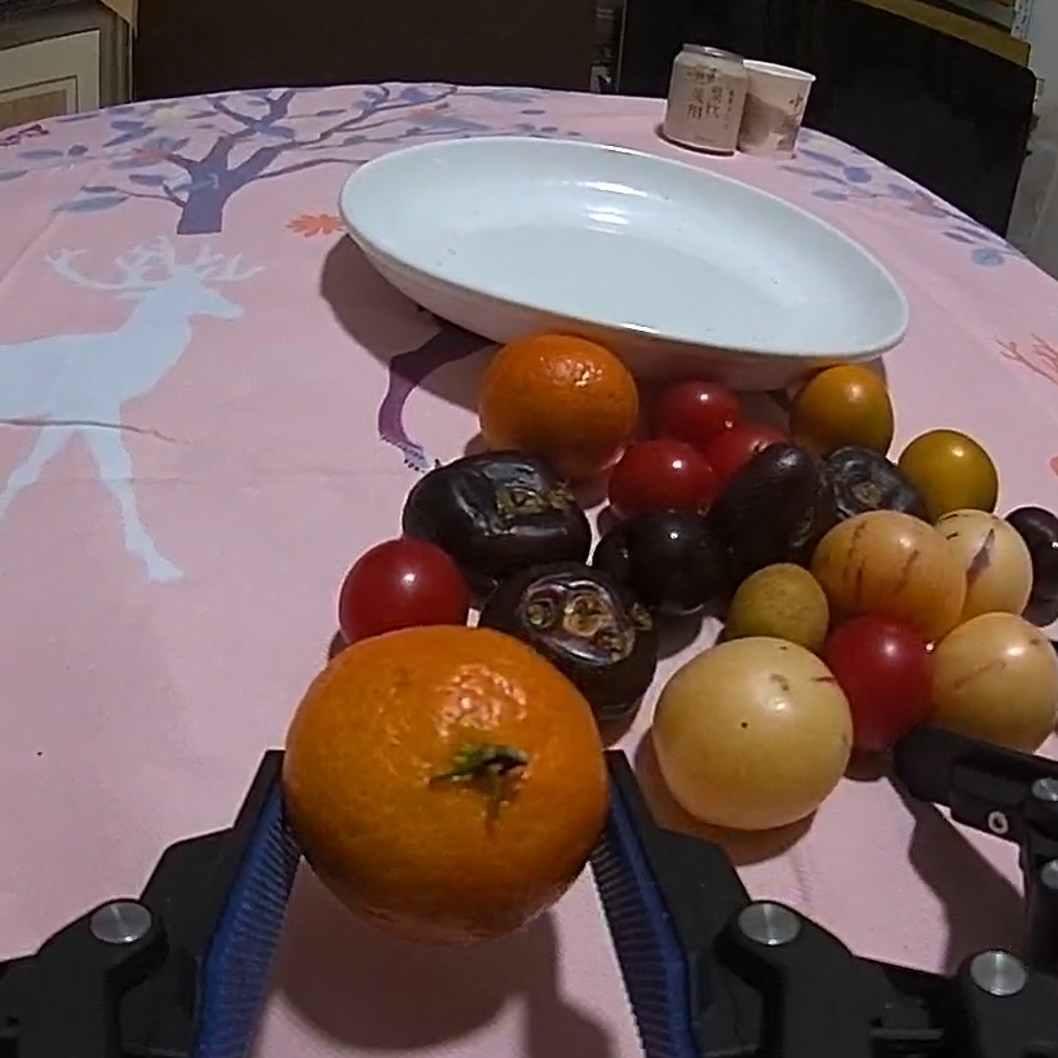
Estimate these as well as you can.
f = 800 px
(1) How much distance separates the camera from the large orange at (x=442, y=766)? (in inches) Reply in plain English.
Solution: Estimated at 3.7 inches.
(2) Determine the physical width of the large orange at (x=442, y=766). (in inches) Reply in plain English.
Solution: Around 1.7 inches across.
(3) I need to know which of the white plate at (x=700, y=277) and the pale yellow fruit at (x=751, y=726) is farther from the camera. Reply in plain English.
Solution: The white plate is more distant.
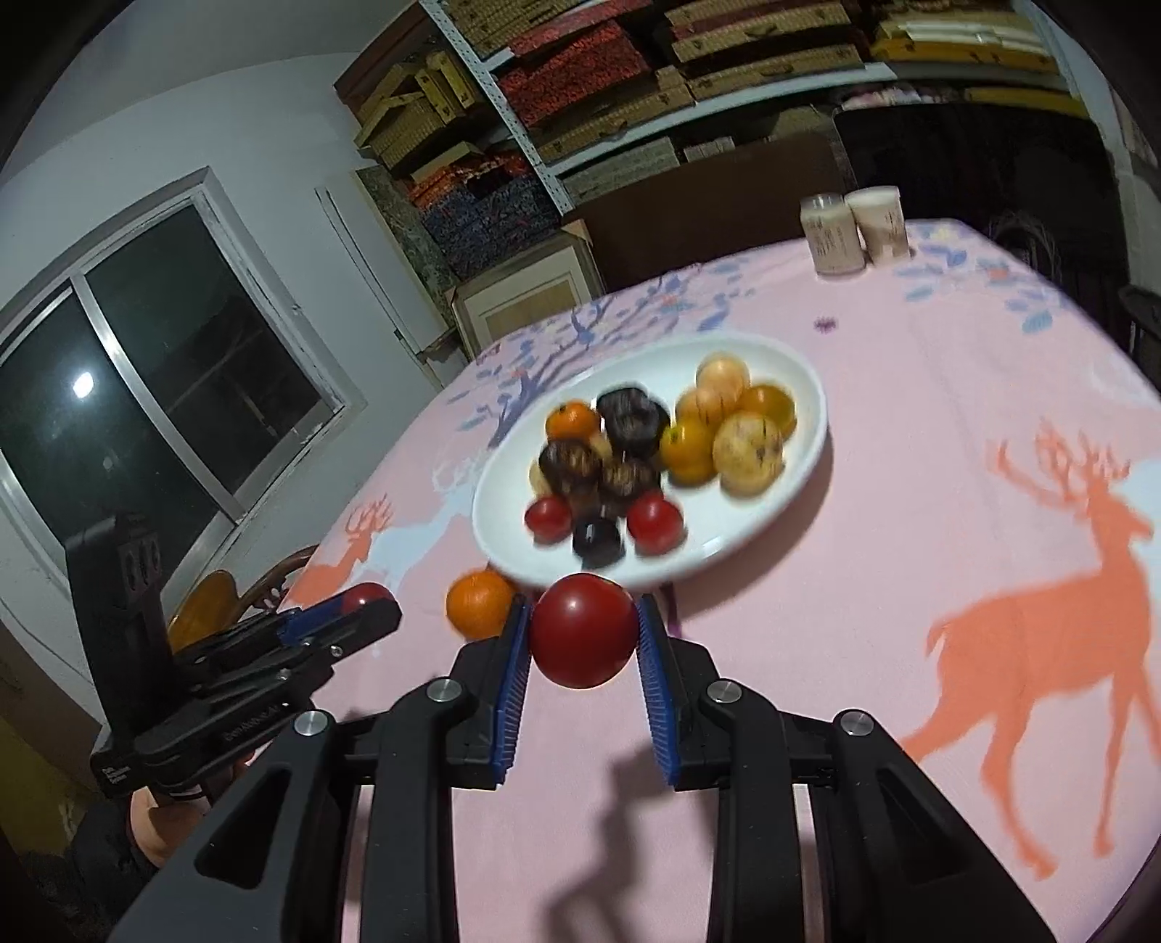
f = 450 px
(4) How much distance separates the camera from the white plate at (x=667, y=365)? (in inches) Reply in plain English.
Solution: Estimated at 14.9 inches.
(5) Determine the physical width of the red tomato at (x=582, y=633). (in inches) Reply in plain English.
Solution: Around 1.1 inches across.
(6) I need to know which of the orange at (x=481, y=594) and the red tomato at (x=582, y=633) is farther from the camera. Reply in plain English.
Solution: The orange is more distant.
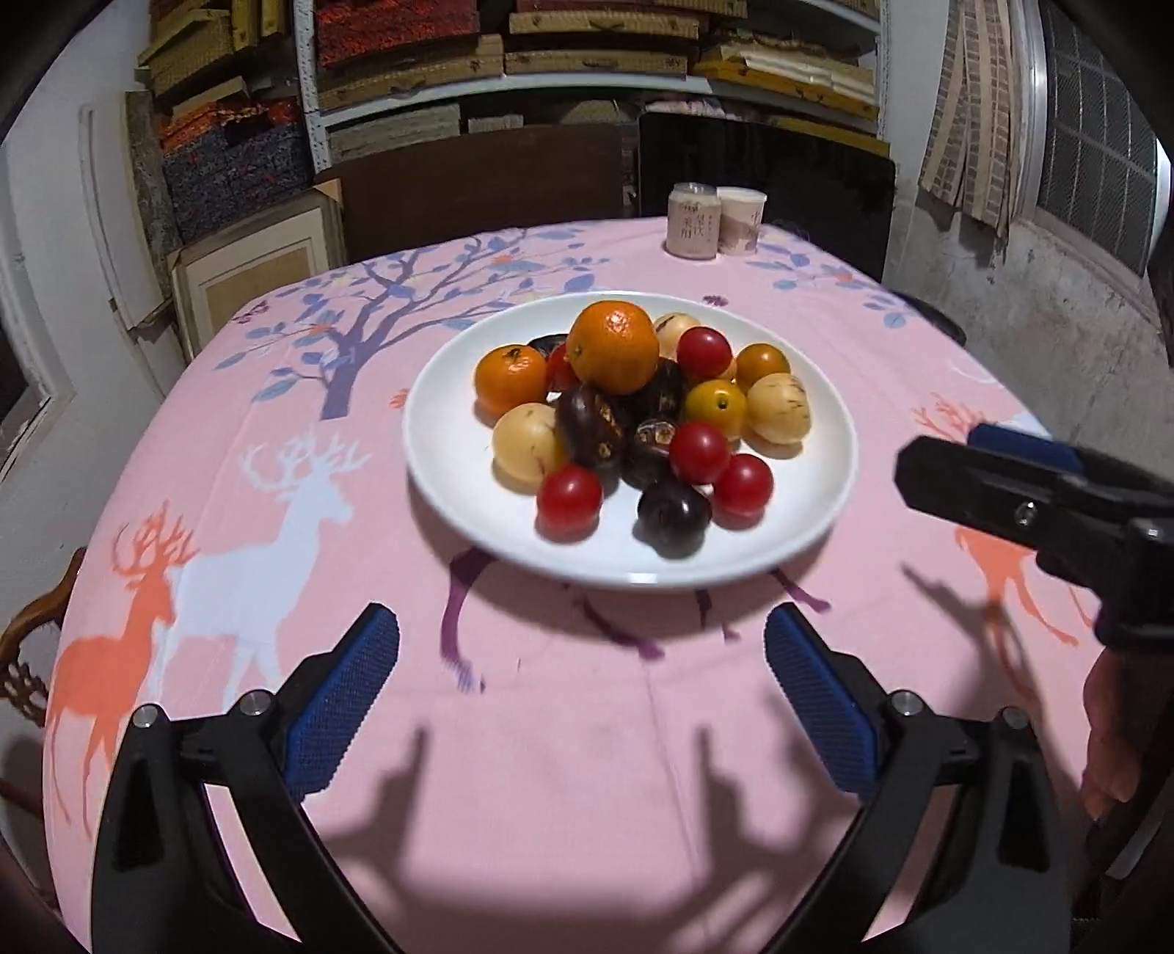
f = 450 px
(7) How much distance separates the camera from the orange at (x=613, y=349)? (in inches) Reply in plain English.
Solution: Estimated at 8.1 inches.
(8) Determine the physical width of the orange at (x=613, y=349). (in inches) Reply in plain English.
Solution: Around 1.8 inches across.
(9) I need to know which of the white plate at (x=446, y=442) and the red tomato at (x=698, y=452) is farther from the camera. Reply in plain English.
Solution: The white plate is more distant.
